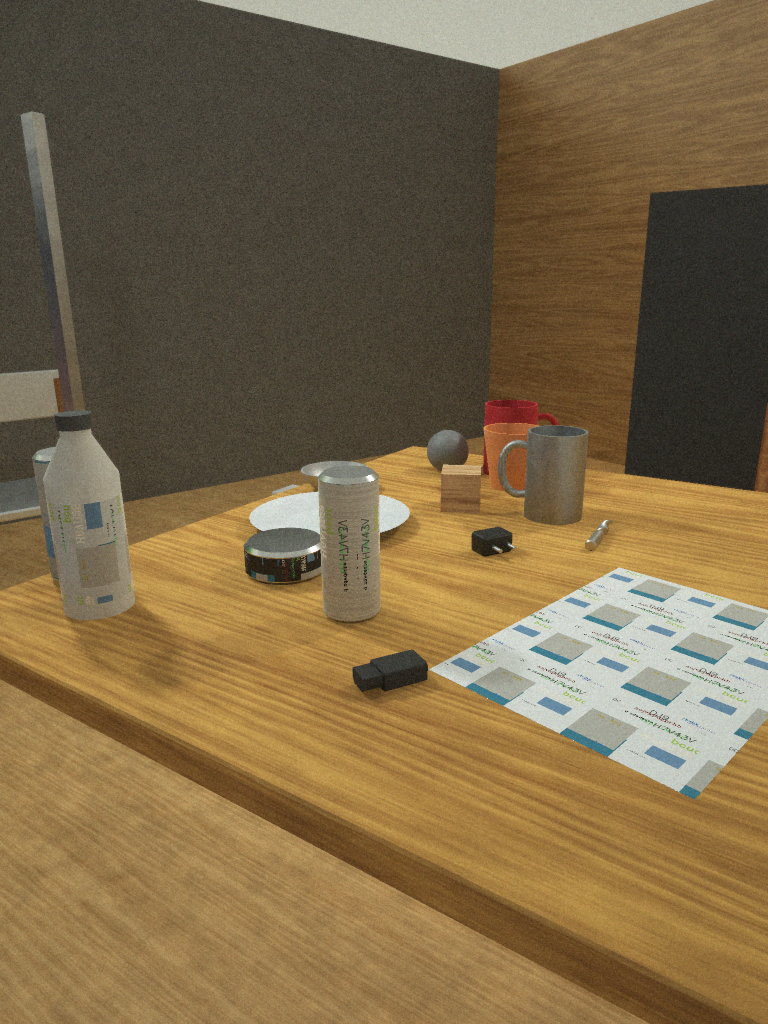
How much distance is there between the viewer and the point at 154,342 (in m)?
3.870

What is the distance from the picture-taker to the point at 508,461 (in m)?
1.018

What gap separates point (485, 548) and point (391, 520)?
0.464 ft

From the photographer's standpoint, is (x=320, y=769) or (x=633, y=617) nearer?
(x=320, y=769)

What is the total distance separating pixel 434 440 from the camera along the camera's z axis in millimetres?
1124

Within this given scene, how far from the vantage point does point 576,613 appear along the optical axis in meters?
0.656

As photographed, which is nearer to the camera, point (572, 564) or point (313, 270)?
point (572, 564)

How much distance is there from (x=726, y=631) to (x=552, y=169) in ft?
15.460

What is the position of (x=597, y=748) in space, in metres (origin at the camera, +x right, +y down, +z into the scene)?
(0.139, 0.153, 0.466)

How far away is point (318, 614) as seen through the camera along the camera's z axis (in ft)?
2.166

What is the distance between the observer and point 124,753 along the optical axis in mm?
1841

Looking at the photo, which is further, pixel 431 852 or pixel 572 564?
pixel 572 564

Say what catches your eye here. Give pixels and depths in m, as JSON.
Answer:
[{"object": "plug", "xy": [492, 541], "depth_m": 0.790}, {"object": "ball", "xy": [447, 449], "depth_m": 1.110}]

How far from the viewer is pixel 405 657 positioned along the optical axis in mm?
551

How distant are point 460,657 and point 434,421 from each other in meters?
4.712

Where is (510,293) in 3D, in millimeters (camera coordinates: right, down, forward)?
(902, -1558, 5125)

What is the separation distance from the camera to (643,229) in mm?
4223

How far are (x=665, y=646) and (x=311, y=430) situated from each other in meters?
4.117
